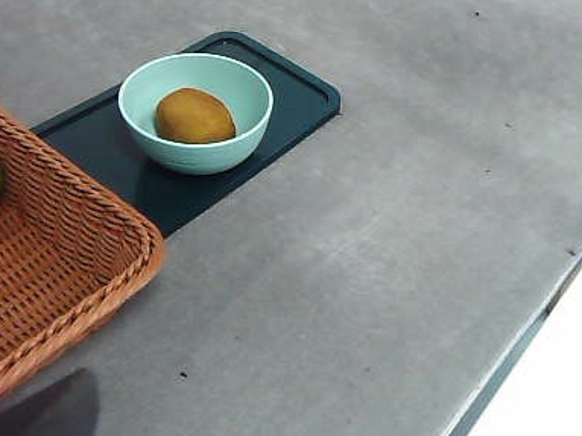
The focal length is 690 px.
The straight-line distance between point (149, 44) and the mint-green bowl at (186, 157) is 0.21m.
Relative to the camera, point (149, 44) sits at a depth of 0.71m.
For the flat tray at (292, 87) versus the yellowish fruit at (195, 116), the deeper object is the flat tray.
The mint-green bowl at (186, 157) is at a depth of 0.55m.
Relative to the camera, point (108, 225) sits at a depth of 0.48m.
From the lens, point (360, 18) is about 0.76m away.
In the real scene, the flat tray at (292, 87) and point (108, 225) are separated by 0.27m, point to point.
